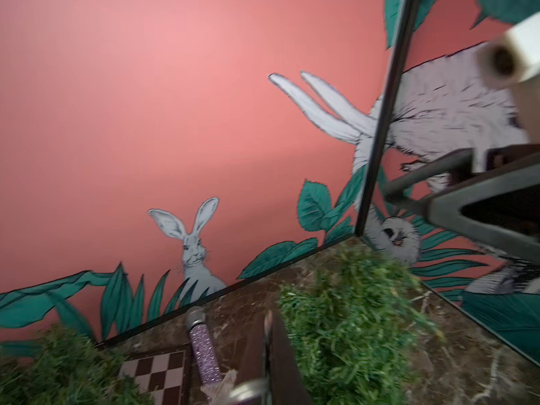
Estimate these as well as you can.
Operator: Compute the depth of point (x=253, y=55) in camera coordinates. Roughly is fine.
Robot: 507 millimetres.
Operator: Point (x=196, y=388) — depth? Roughly is fine.
Robot: 480 millimetres.
Operator: Given point (x=357, y=156) and point (x=69, y=53), return the one farther from the camera.
Robot: Point (x=357, y=156).
Operator: From the camera, how far is point (x=458, y=163)? Roughly is fine.
Robot: 189 millimetres.
Operator: How far back from the lens is point (x=181, y=57)? Roughly is fine.
Robot: 436 millimetres.
Operator: From where this photo was taken, how far away is point (x=42, y=88)? Roughly is fine.
Robot: 353 millimetres.
